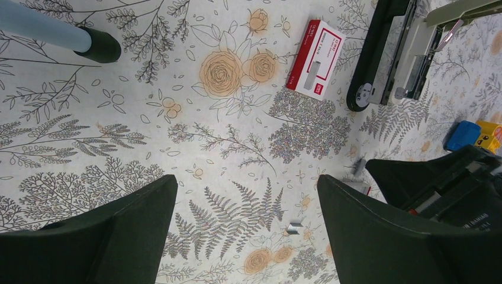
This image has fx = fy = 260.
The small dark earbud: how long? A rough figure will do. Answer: No small dark earbud in view, so I can't say.
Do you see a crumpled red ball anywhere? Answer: no
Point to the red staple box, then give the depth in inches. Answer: (316,56), 10 inches
